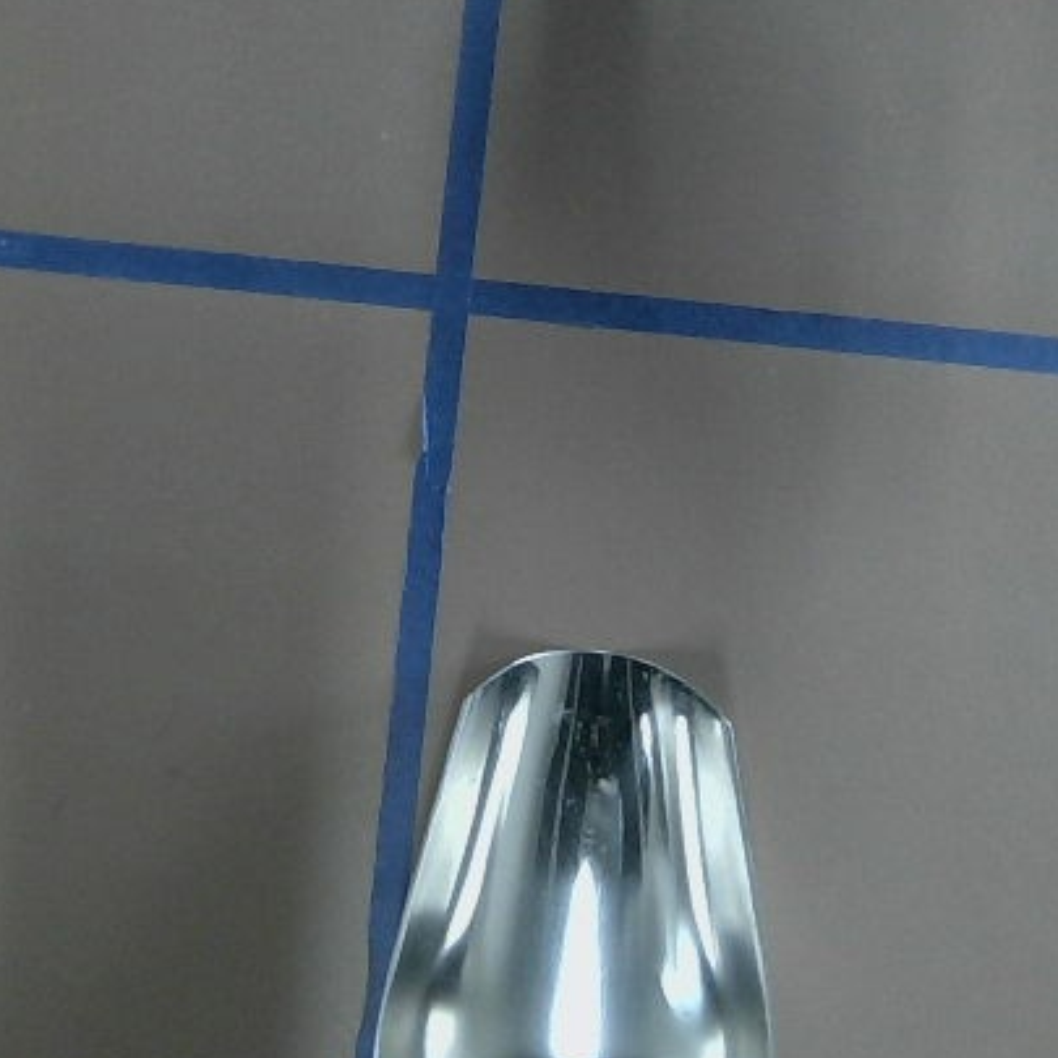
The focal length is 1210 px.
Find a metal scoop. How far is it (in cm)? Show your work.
Position in the image: (576, 1030)
Edge pixels: (406, 914), (753, 914)
Span in the image = 753 - 406 = 347 px
Actual span: about 9.2 cm
Depth = focal length * actual span / span in the image = 1210 * 9.2 / 347 = 32.1 cm
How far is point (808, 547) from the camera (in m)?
0.334
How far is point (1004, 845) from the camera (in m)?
0.336
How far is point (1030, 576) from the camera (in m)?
0.336
